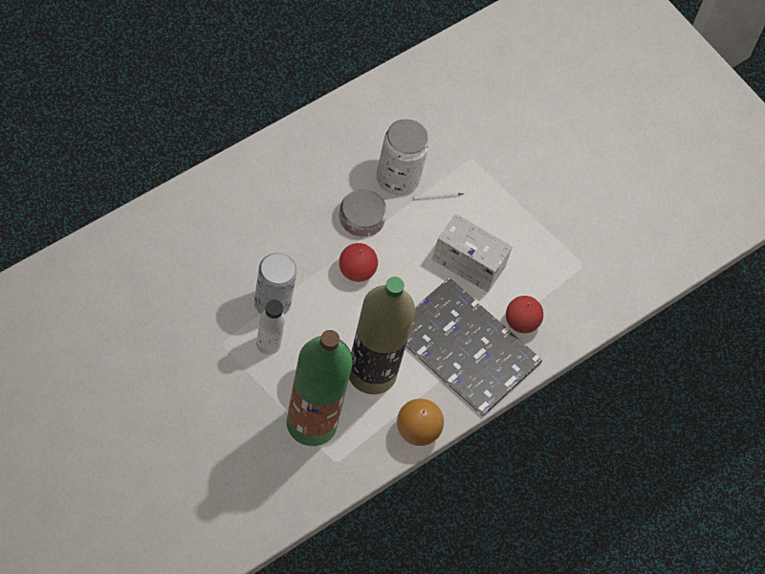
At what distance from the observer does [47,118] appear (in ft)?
15.568

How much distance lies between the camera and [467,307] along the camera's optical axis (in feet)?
12.192

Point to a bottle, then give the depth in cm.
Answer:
(271, 328), 355.4 cm

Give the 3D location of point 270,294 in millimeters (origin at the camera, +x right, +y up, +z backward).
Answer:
(-194, -12, -3596)

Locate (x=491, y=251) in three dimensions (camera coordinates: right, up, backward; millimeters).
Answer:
(193, 64, -3706)

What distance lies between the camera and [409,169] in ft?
12.306

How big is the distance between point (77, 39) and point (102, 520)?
1.731 m

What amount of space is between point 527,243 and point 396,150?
0.308 m

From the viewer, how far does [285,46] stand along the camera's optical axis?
4.926m

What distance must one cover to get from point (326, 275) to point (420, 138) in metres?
0.298

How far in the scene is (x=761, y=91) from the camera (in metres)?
5.036

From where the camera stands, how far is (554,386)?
14.983 feet

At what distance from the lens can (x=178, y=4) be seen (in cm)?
494.8

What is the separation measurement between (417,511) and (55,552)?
3.759ft

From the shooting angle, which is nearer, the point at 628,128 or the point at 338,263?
the point at 338,263

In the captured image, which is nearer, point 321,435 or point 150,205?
point 321,435

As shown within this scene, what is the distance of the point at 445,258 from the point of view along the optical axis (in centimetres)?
374.4

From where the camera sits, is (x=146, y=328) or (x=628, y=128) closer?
(x=146, y=328)

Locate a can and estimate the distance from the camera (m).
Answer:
[362,212], 3.761 m
